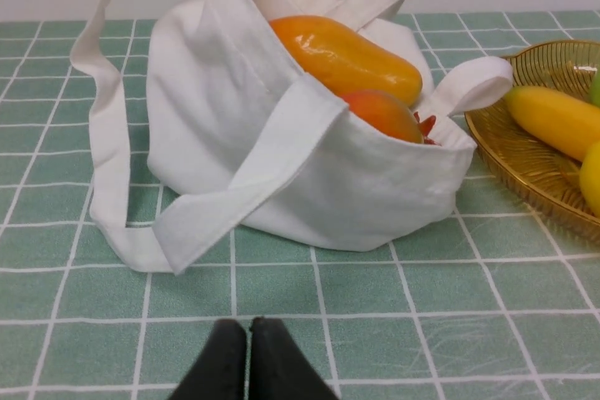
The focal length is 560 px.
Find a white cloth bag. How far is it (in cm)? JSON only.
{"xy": [274, 162], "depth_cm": 23.4}
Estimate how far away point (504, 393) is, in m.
0.261
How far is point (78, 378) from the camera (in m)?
0.264
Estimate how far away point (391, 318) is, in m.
0.292
